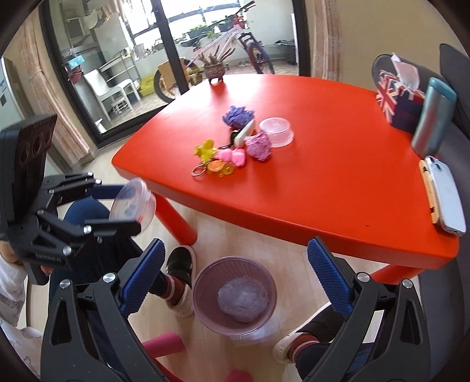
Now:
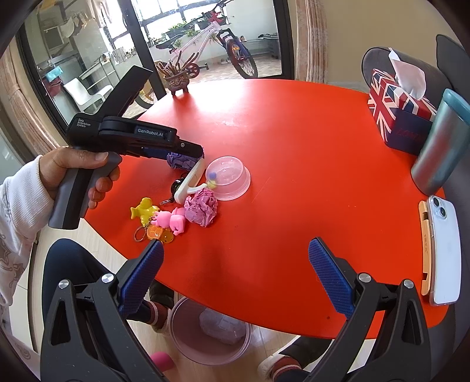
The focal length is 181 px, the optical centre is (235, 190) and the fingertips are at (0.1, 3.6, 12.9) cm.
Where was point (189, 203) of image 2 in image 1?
[251, 141]
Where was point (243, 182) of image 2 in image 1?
[289, 134]
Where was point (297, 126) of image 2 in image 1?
[322, 108]
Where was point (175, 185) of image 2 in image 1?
[234, 134]
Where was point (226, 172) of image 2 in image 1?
[276, 125]
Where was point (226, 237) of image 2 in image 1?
[279, 169]
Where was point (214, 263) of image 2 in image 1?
[272, 185]
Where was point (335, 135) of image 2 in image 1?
[351, 116]
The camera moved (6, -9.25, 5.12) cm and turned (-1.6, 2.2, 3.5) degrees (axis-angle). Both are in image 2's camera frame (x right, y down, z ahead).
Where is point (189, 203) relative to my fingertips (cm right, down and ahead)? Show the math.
In image 1: (251, 141)
Lens distortion: small
Without the rotation = (251, 141) rotated by (1.6, -2.2, -3.5) degrees = (241, 135)
Shift in y = 135 - 203 = -68 px
Pixels from centre = 135 - 190 = -55 px
Depth = (focal length * move down - pixels from centre * move ahead) / shift = (181 * (-9.25) - (-55) * 5.12) / (-68) = (-1674.25 - (-281.6)) / (-68) = -1392.65 / (-68) = 20.5 cm
Right of the camera = (x - centre x) * depth / focal length = (189 - 235) * 20.5 / 181 = -5.2 cm
Down from the camera = (y - centre y) * depth / focal length = (203 - 190) * 20.5 / 181 = 1.5 cm
From the fingertips = (right, down, depth) - fingertips = (-5.2, 1.5, 20.5) - (0.1, 3.6, 12.9) = (-5.3, -2.1, 7.6) cm
Is that point where the fingertips would close? no
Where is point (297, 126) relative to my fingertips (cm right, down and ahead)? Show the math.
In image 1: (322, 108)
Lens distortion: too large to triangulate
Estimated depth: about 28.7 cm
Right of the camera: about 10.9 cm
Down from the camera: about -11.1 cm
From the fingertips = (right, down, depth) - fingertips = (10.9, -11.1, 28.7) - (0.1, 3.6, 12.9) = (10.8, -14.7, 15.8) cm
Is that point where the fingertips would close? no
